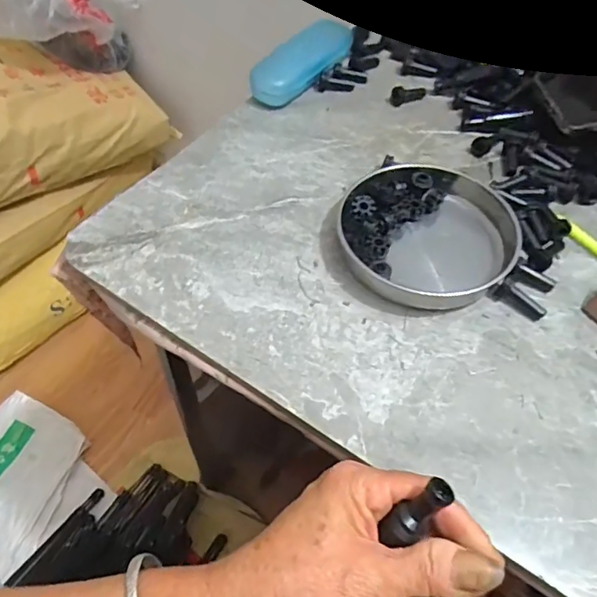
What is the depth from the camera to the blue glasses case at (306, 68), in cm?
55.9
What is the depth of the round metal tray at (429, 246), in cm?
42.3
